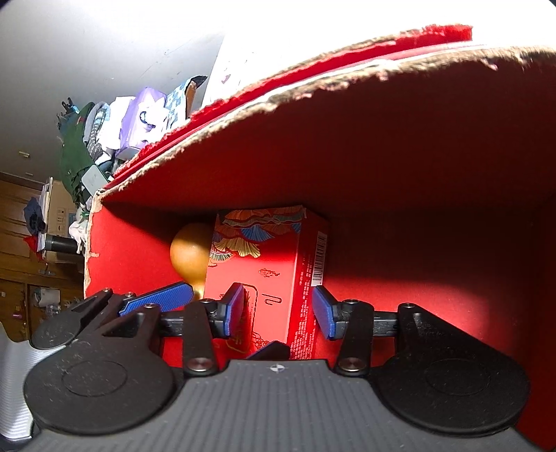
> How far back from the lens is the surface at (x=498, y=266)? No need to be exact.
Approximately 109 mm
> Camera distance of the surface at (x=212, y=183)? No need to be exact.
Approximately 126 mm
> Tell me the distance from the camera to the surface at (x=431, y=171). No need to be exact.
Approximately 85 mm
